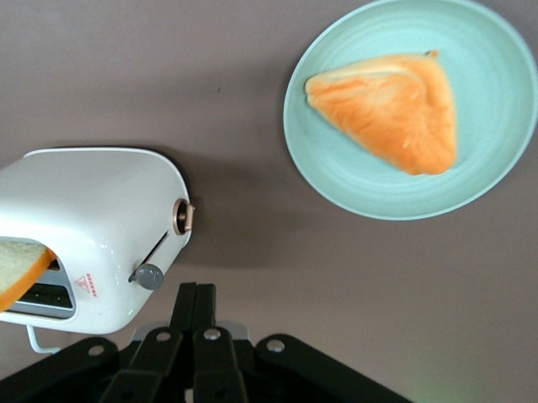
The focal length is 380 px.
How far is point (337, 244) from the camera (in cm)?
41.9
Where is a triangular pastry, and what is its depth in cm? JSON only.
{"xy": [391, 108], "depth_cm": 30.8}
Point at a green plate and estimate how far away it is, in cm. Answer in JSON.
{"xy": [330, 159], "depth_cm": 37.8}
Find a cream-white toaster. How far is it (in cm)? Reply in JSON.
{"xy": [66, 228], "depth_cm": 30.3}
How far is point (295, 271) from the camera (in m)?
0.449
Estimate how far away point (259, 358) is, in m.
0.102
